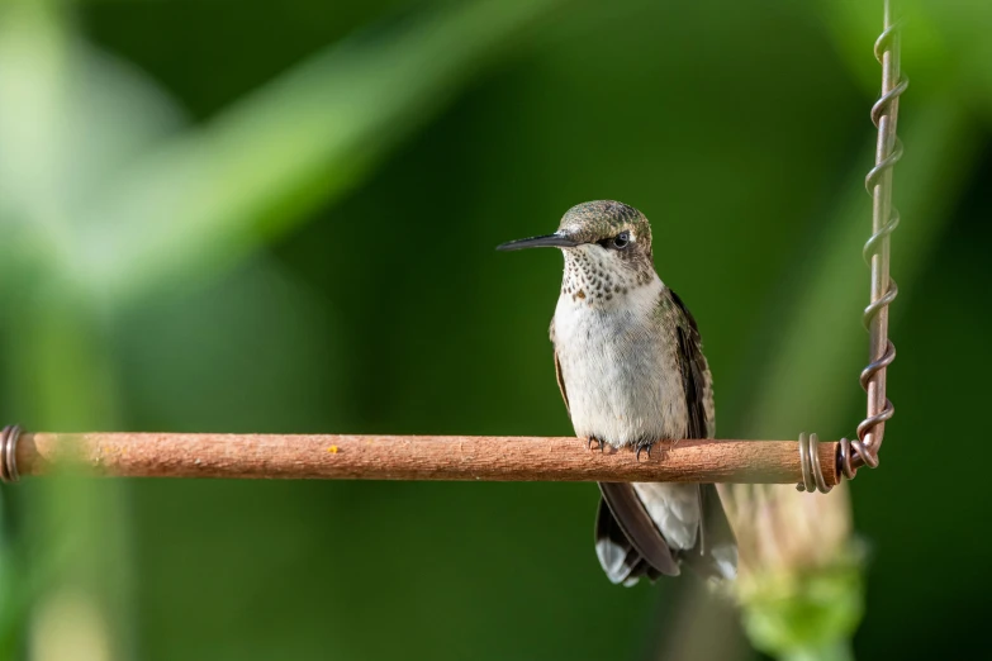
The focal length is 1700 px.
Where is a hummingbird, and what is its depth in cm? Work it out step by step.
Location: (635, 390)
Endpoints: (589, 204), (677, 572)
Apparent span = sqrt((677 - 589)**2 + (572 - 204)**2) = 378 px
Real span ~ 8.0 cm
Distance = focal length * real span / apparent span = 1700 * 8.0 / 378 = 36.0 cm
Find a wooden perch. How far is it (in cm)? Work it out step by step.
Location: (412, 457)
Endpoints: (6, 451), (830, 464)
Apparent span = sqrt((830 - 6)**2 + (464 - 451)**2) = 824 px
Real span ~ 13.9 cm
Distance = focal length * real span / apparent span = 1700 * 13.9 / 824 = 28.7 cm
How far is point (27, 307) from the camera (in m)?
0.402
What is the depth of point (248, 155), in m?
0.389
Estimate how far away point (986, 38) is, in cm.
37.4
